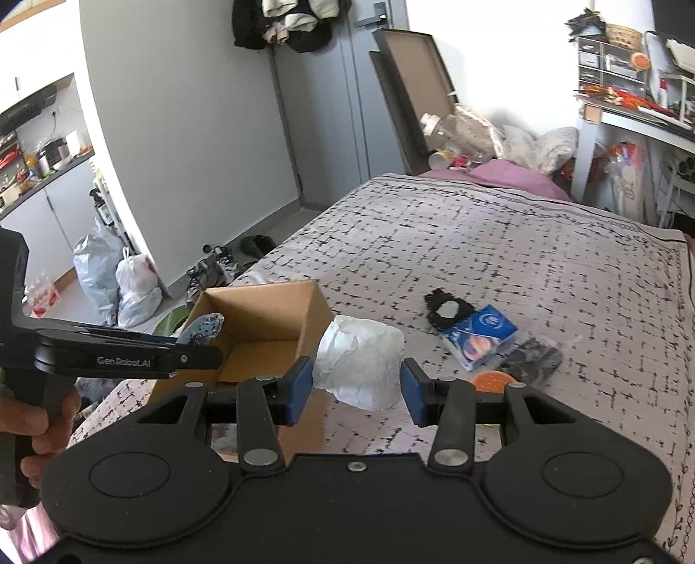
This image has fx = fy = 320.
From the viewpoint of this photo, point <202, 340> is 21.8 centimeters away.
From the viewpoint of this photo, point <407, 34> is 80.9 centimeters away.
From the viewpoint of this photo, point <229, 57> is 114.4 centimeters away.
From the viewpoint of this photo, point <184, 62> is 98.4 centimeters away.
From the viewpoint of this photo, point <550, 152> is 69.7 centimeters away.
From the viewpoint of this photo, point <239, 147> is 139.9 centimeters away.
